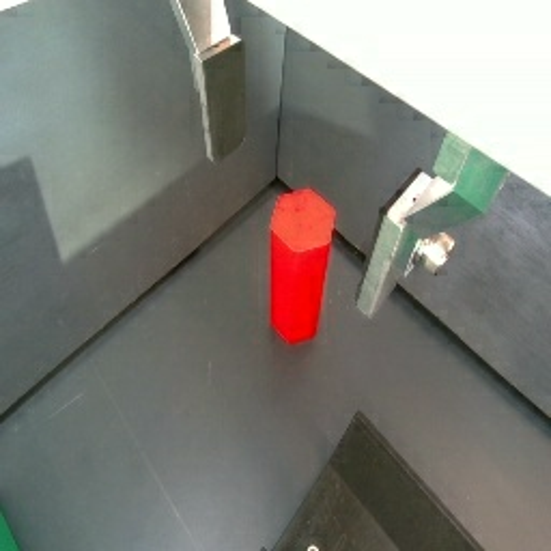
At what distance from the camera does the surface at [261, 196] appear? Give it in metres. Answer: 0.406
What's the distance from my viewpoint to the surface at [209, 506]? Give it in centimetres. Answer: 25.3
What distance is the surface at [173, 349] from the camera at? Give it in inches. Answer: 12.3
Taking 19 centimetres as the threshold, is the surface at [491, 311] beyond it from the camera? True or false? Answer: true
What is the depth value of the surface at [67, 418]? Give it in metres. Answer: 0.283
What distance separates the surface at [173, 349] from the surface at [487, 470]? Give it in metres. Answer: 0.274
